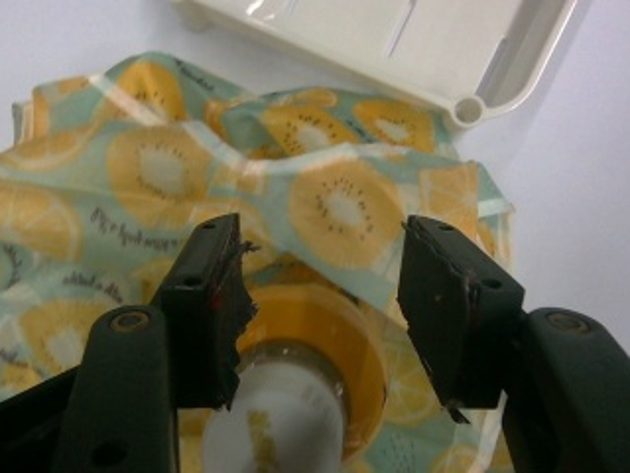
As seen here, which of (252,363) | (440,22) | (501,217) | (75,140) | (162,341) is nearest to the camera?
(162,341)

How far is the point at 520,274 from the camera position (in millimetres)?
250

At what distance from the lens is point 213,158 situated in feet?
0.558

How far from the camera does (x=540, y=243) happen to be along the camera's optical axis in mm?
249

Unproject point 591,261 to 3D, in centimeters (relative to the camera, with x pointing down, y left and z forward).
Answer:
(1.4, -15.3, 24.8)

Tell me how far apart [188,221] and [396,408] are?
131 millimetres

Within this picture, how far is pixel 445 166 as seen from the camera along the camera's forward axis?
0.640 ft

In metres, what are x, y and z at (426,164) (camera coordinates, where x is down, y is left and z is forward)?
(-0.032, -0.049, 0.193)

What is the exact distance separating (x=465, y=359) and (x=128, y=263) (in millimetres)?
146

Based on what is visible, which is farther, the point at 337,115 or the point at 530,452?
the point at 337,115

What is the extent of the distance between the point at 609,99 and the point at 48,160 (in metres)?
0.284

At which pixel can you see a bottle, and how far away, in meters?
[280,418], 0.087 meters

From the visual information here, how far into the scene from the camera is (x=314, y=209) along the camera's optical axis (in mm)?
175

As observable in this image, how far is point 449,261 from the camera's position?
0.281ft

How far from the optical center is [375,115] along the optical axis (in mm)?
228

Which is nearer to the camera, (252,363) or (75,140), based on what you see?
(252,363)

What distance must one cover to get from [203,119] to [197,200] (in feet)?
0.132

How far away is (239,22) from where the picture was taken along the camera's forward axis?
0.235 meters
